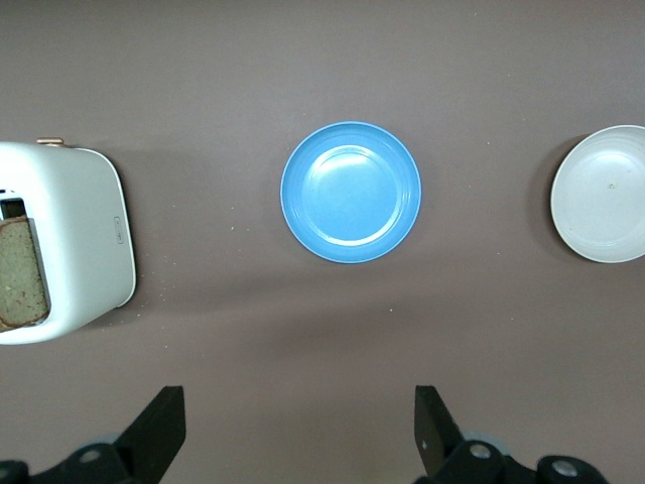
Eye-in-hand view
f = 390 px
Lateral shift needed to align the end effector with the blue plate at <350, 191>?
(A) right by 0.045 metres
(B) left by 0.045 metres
A
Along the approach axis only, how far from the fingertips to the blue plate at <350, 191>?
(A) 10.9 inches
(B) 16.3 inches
B
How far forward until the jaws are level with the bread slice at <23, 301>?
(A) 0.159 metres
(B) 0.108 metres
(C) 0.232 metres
C
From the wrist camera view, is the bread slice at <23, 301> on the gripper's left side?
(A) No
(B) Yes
B
